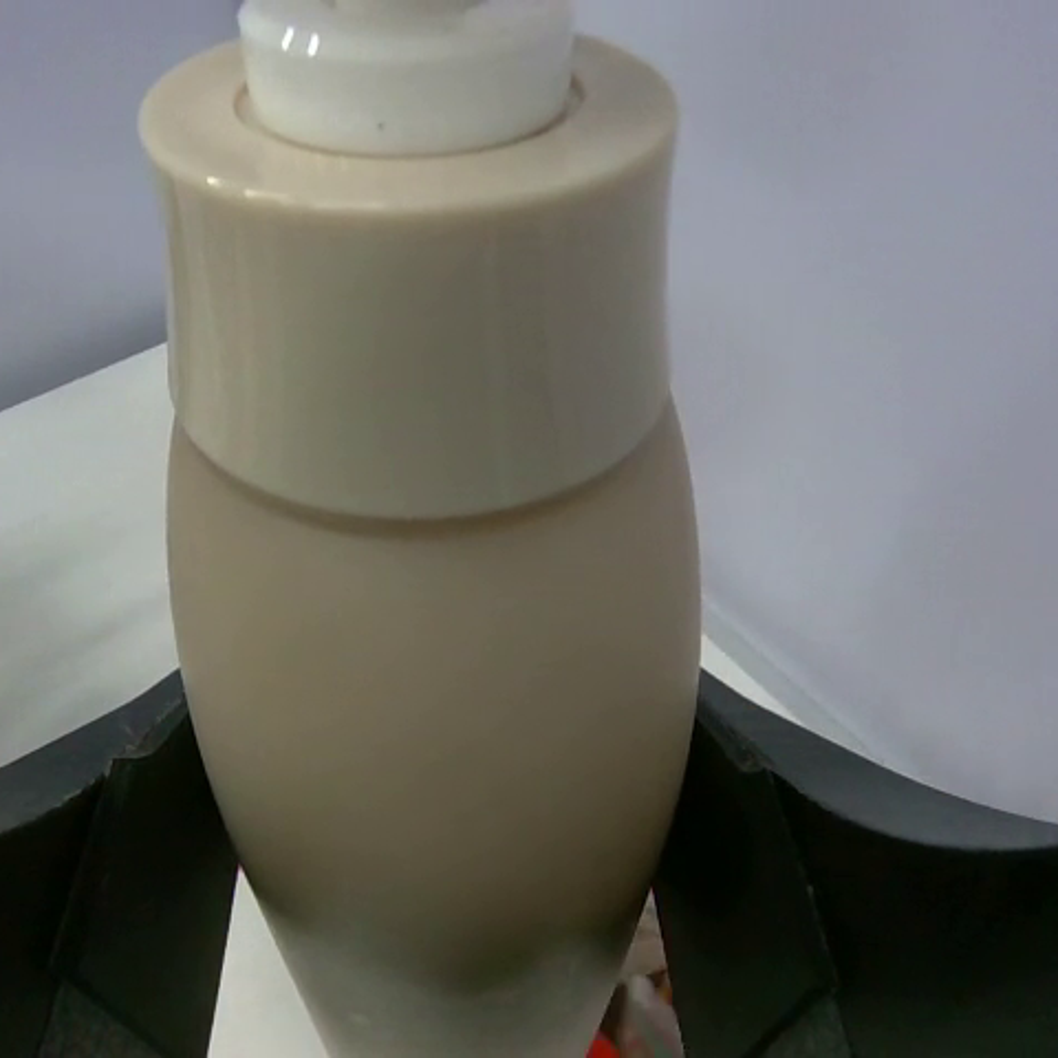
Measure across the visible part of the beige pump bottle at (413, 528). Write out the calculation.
Real size ≈ 5.0 cm
Edge pixels: (170, 540), (692, 515)
Apparent size = √((692 - 170)² + (540 - 515)²) = 523 px
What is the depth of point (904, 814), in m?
0.07
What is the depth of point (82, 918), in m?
0.07
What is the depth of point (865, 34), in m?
0.35
